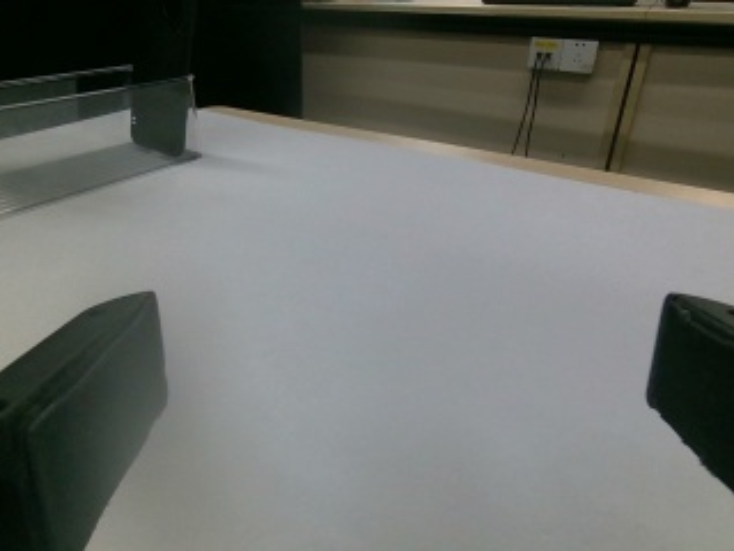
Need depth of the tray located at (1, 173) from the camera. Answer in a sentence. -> The tray located at (1, 173) sits 33.6 cm from the camera.
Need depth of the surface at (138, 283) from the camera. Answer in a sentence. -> The surface at (138, 283) sits 27.4 cm from the camera.
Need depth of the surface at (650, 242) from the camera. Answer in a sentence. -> The surface at (650, 242) sits 31.4 cm from the camera.
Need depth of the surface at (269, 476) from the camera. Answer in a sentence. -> The surface at (269, 476) sits 16.9 cm from the camera.
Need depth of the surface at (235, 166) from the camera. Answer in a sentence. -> The surface at (235, 166) sits 44.6 cm from the camera.
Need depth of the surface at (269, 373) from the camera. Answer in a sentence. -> The surface at (269, 373) sits 21.3 cm from the camera.
